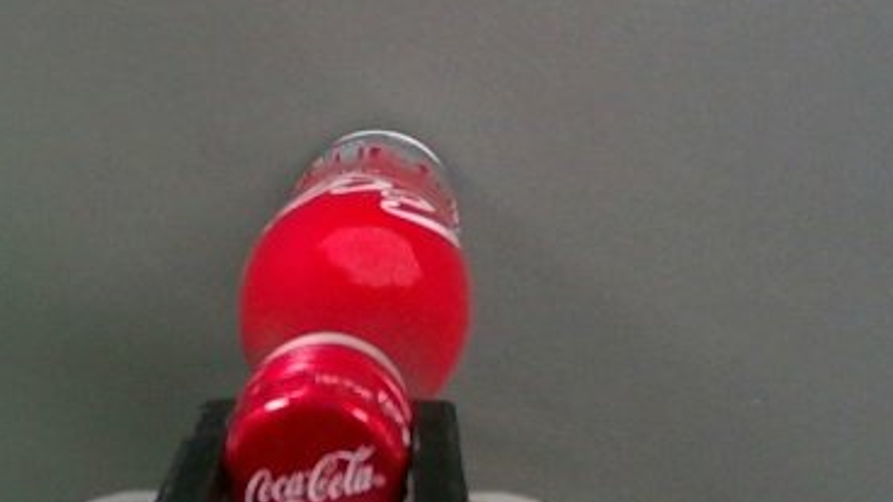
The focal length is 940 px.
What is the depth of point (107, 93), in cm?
31.6
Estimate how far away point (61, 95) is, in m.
0.318
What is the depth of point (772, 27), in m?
0.298
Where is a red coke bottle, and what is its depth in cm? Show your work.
Position in the image: (353, 311)
Opposite edges: (244, 333), (456, 355)
Size in the image = √((456 - 244)² + (355 - 333)²) = 213 px
Actual size ≈ 4.4 cm
Distance = focal length × actual size / size in the image = 940 × 4.4 / 213 = 19.4 cm
